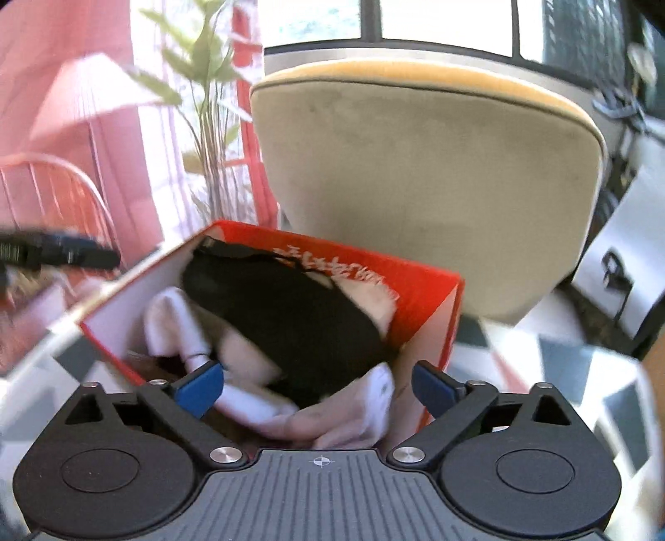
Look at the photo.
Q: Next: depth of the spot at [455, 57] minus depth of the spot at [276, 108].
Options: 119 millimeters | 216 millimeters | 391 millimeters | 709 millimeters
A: 709 millimeters
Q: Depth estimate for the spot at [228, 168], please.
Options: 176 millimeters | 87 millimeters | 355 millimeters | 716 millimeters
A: 716 millimeters
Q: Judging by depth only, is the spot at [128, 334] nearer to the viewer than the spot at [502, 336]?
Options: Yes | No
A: Yes
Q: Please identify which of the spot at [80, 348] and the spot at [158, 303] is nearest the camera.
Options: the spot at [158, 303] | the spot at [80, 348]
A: the spot at [158, 303]
